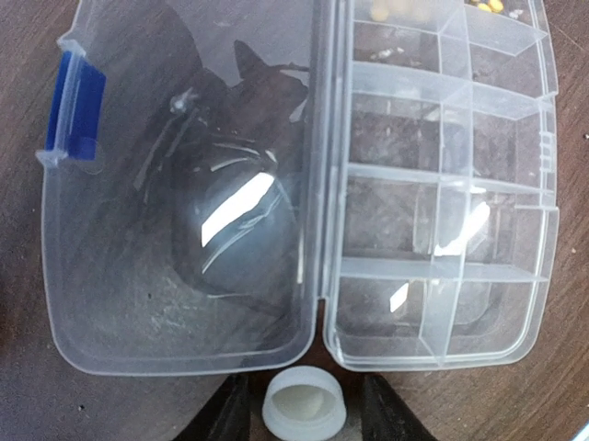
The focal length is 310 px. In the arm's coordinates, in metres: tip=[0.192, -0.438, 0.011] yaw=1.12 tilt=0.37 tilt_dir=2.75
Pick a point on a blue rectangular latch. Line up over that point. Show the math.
Blue rectangular latch: pixel (72, 130)
Going straight down, the gripper lands at: (306, 390)
Gap right in the image ≈ -0.053 m
Gap up in the image ≈ 0.078 m
Image right, in the arm's axes = (cos(yaw), sin(yaw)) = (cos(1.12), sin(1.12)) = (0.436, 0.900)
Image up, in the arm's axes = (-sin(yaw), cos(yaw)) = (-0.900, 0.436)
Move = gap right × image right + gap up × image up = -0.053 × (0.436, 0.900) + 0.078 × (-0.900, 0.436) = (-0.093, -0.014) m
Target = tip + move = (0.192, -0.438) + (-0.093, -0.014) = (0.099, -0.452) m
Length of the move = √((-0.093)² + (-0.014)²) = 0.094 m
Lined up to begin with (within 0.02 m)? 0.094 ≥ 0.02, so no
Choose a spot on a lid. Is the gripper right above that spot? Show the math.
Lid: pixel (254, 160)
Going straight down, the gripper lands at: (306, 390)
Gap right in the image ≈ -0.015 m
Gap up in the image ≈ 0.074 m
Image right, in the arm's axes = (cos(yaw), sin(yaw)) = (cos(1.12), sin(1.12)) = (0.436, 0.900)
Image up, in the arm's axes = (-sin(yaw), cos(yaw)) = (-0.900, 0.436)
Move = gap right × image right + gap up × image up = -0.015 × (0.436, 0.900) + 0.074 × (-0.900, 0.436) = (-0.073, 0.019) m
Target = tip + move = (0.192, -0.438) + (-0.073, 0.019) = (0.119, -0.419) m
Length of the move = √((-0.073)² + 0.019²) = 0.075 m
Lined up (within 0.02 m)? 0.075 ≥ 0.02, so no
